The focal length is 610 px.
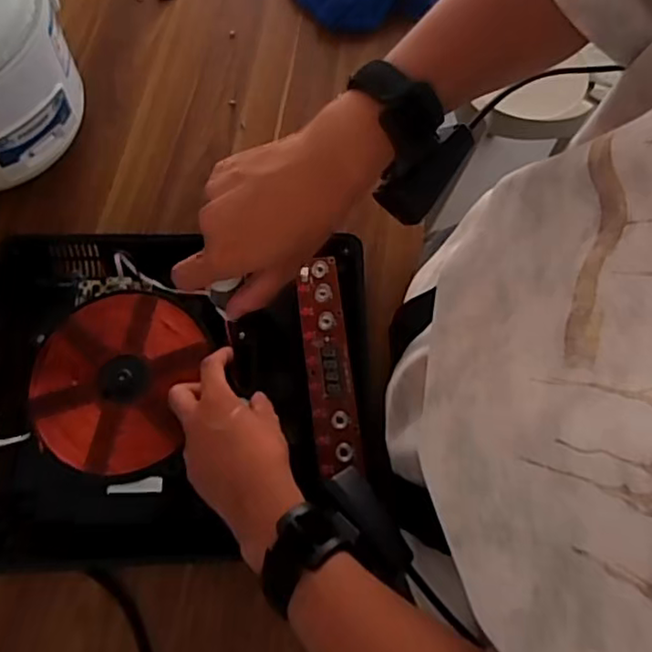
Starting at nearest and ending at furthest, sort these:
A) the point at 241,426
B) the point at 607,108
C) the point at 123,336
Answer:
the point at 607,108
the point at 241,426
the point at 123,336

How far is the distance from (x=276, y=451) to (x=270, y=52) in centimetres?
50.0

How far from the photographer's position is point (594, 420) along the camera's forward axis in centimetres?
25.8

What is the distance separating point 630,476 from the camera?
0.779 feet

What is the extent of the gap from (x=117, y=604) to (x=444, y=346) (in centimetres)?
36.7

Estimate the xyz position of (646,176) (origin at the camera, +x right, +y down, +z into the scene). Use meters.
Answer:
(0.141, -0.068, 0.264)

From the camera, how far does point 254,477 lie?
43.4 cm

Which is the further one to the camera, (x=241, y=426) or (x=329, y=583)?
(x=241, y=426)

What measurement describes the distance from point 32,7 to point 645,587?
57.7 centimetres

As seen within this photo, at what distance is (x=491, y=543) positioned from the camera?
322mm

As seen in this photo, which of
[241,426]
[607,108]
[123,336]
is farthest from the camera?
[123,336]

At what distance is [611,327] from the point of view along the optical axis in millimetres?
269

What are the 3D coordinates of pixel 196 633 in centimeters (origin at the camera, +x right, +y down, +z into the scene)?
(-10.8, 24.0, 56.3)

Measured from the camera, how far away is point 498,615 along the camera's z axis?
0.315 metres

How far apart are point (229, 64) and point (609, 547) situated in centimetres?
63.0

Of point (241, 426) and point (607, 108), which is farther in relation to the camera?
point (241, 426)

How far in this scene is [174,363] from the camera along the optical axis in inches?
21.68

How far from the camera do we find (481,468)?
1.035 ft

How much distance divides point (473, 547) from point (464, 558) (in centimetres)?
1.2

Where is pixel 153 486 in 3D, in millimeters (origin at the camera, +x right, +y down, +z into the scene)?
(-144, 124, 540)

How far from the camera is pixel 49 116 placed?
550mm
